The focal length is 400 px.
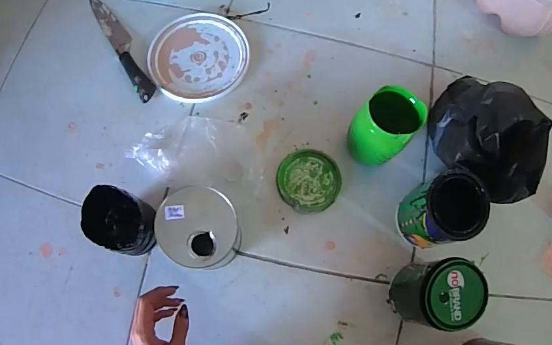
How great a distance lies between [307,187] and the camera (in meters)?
0.620

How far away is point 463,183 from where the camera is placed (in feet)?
1.673

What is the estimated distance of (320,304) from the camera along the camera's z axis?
579 millimetres

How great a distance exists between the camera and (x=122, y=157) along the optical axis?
2.023 feet

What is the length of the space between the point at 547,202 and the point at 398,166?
0.320 meters

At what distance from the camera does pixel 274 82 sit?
670mm

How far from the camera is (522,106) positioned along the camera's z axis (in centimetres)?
51.3

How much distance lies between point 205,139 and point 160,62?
17.9 centimetres

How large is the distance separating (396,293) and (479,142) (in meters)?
0.254

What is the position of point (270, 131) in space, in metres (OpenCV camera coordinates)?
(-0.008, -0.065, 0.643)

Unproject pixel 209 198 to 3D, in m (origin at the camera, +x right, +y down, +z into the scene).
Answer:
(-0.079, 0.032, 0.480)

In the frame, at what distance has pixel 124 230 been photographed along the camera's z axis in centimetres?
58.3

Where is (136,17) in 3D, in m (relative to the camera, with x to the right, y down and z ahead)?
(-0.263, -0.284, 0.678)

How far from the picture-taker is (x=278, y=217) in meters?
0.612

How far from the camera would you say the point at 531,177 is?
50.7 centimetres

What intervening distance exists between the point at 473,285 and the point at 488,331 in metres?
0.195
